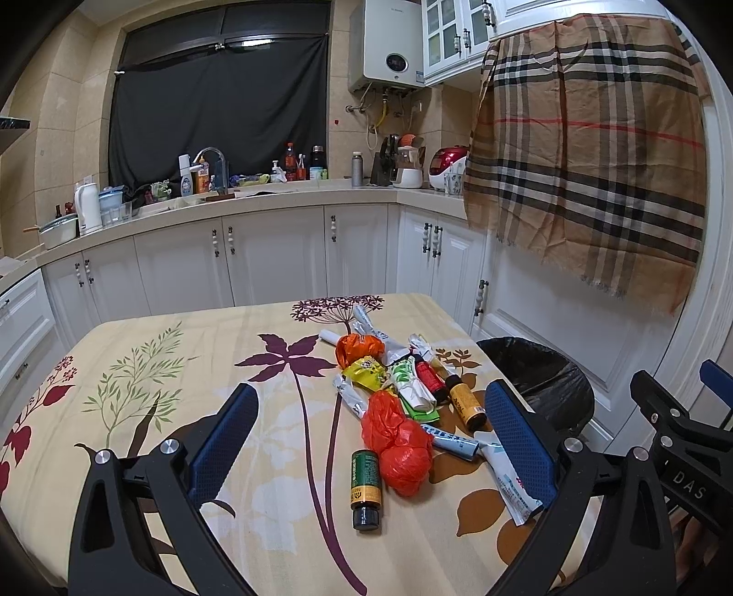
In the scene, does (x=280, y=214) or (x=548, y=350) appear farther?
(x=280, y=214)

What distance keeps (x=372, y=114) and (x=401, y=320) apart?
5.214 feet

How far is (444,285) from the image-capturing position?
3.326 ft

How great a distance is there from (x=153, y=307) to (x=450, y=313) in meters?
1.29

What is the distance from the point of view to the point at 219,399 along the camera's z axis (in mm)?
287

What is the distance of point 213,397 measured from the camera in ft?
0.94

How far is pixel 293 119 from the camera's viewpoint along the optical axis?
1.40 metres

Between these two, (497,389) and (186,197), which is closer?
(497,389)

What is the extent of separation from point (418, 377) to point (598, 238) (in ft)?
1.42

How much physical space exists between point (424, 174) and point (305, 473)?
152.1 cm

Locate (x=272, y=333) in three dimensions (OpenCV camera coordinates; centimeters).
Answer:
(-15.5, 4.0, 42.5)

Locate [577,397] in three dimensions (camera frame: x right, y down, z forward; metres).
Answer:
(0.381, 0.164, 0.394)

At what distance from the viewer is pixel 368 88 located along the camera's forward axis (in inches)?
49.11

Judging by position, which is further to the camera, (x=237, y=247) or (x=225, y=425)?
(x=237, y=247)

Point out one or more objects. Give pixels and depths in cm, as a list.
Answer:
- orange wrapper (360, 346): 33.9 cm
- red plastic bag (396, 440): 21.1 cm
- yellow-brown bottle (465, 401): 26.9 cm
- yellow wrapper (367, 372): 31.7 cm
- floral tablecloth (161, 367): 32.5 cm
- cluttered counter (229, 202): 96.2 cm

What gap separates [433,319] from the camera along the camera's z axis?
18.41 inches

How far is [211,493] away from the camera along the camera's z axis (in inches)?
2.47

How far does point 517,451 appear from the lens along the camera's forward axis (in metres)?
0.08
